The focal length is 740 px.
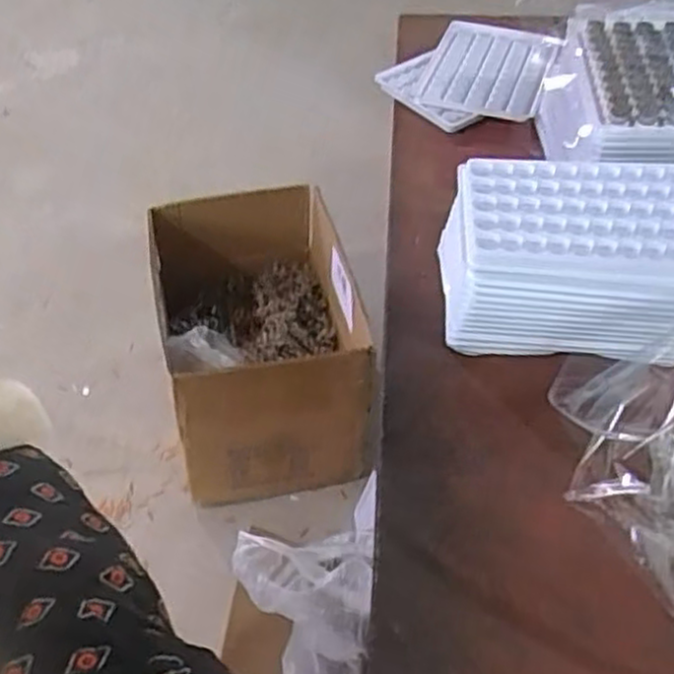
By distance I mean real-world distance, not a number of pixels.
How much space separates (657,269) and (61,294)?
1.40 m

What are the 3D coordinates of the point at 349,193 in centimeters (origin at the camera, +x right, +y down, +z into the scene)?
(2.3, -32.6, 169.4)

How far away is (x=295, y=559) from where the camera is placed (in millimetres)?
689

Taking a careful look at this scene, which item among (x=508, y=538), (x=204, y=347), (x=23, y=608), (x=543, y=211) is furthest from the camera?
(x=204, y=347)

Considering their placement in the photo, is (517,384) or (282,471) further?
(282,471)

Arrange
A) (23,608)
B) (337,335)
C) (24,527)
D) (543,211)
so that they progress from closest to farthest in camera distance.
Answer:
(23,608) < (24,527) < (543,211) < (337,335)

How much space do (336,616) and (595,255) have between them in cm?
40.6

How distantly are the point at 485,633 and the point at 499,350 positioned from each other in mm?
164

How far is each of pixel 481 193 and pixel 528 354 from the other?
9.5 centimetres

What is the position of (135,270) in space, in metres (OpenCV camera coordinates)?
(-0.434, -0.143, 1.554)

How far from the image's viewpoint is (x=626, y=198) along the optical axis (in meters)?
0.43

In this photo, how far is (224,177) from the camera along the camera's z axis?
1830 mm

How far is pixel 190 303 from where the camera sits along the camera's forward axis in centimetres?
131.7

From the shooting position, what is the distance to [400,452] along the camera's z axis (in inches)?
15.39

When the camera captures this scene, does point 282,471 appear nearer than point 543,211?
No

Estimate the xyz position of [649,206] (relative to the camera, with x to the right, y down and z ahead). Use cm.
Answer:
(16.8, -7.1, 42.2)

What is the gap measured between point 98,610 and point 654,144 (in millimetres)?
398

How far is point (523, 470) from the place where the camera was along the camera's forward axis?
1.273ft

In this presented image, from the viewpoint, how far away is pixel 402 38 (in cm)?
75.3

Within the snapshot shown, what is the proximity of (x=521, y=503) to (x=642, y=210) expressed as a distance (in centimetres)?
17.3

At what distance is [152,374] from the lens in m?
1.35

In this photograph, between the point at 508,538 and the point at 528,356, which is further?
the point at 528,356

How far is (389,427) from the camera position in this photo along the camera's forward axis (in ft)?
1.32
